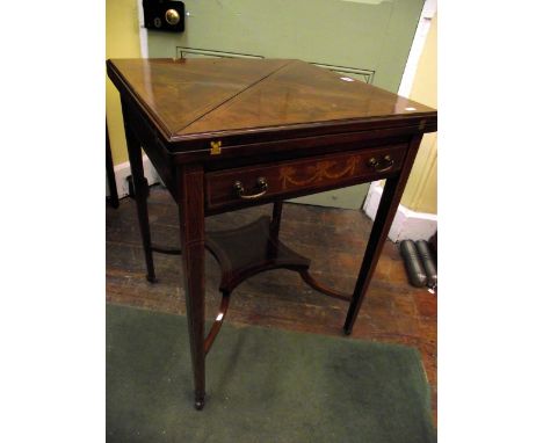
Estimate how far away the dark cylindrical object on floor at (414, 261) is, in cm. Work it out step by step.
Edge pixels: (403, 240), (420, 288)
Physical size ≈ 24.2 cm
Apparent size = √((420 - 403)² + (288 - 240)²) = 51 px
Focal length ≈ 350 px
Depth = focal length · physical size / apparent size = 350 · 24.2 / 51 = 166.1 cm
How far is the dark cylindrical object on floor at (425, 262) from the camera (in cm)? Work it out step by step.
Edge pixels: (420, 240), (435, 290)
Physical size ≈ 25.1 cm
Apparent size = √((435 - 420)² + (290 - 240)²) = 52 px
Depth = focal length · physical size / apparent size = 350 · 25.1 / 52 = 168.9 cm
